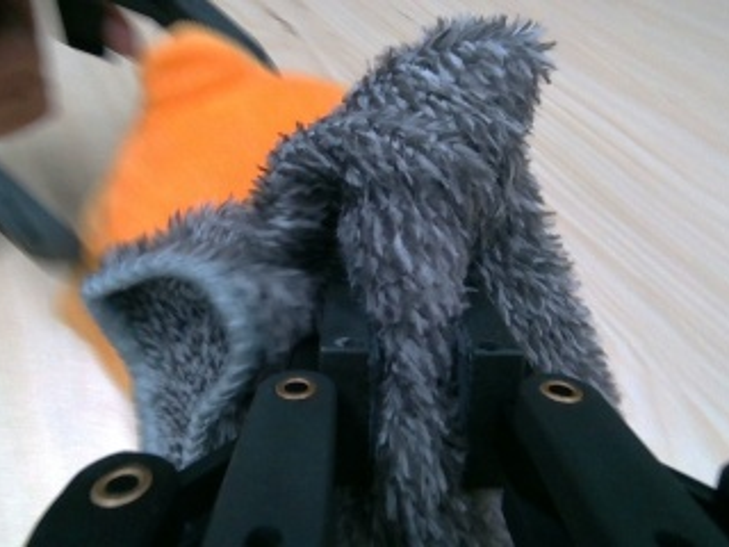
Need the farther of point (345, 35) and point (295, 431) from the camera. Tell me briefly.
Between point (345, 35) and point (295, 431), the one lying at greater depth is point (345, 35).
Need the farther of point (386, 338) and point (67, 431) from the camera. Tell me briefly.
Between point (386, 338) and point (67, 431), the one lying at greater depth is point (67, 431).
Need the farther of point (119, 121) and point (668, 226) from the camera. Tell me briefly.
Between point (119, 121) and point (668, 226), the one lying at greater depth is point (119, 121).
How far does point (326, 33) lie from the point of view of this shot? Report lengths in millimeters. Tell me briefly.
The z-distance from the camera to point (326, 33) is 350 millimetres.
